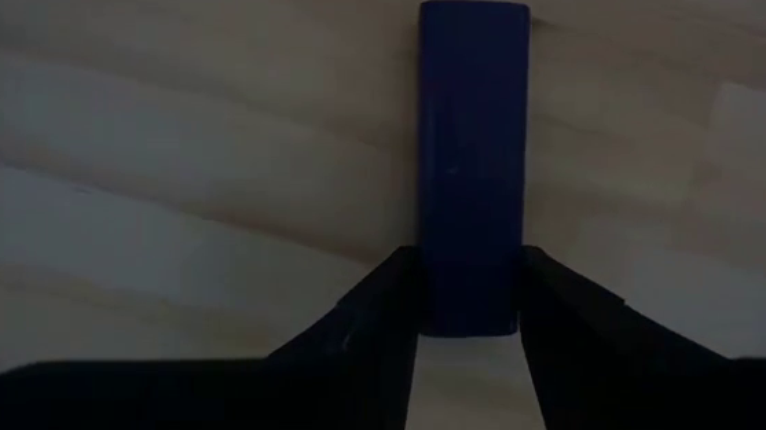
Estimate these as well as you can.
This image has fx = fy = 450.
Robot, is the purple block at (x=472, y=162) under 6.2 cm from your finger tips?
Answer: yes
